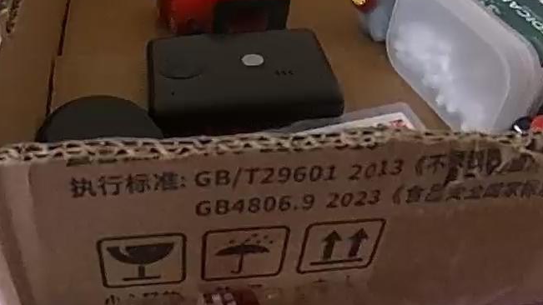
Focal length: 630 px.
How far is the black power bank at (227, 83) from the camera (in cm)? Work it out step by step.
Physical size ≈ 6.7 cm
Edges: (147, 88), (335, 77)
Apparent size = √((335 − 147)² + (88 − 77)²) = 188 px
Depth = focal length × physical size ÷ apparent size = 630 × 6.7 ÷ 188 = 22.5 cm
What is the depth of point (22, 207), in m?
0.127
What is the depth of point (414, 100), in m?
0.241
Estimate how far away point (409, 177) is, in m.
0.132
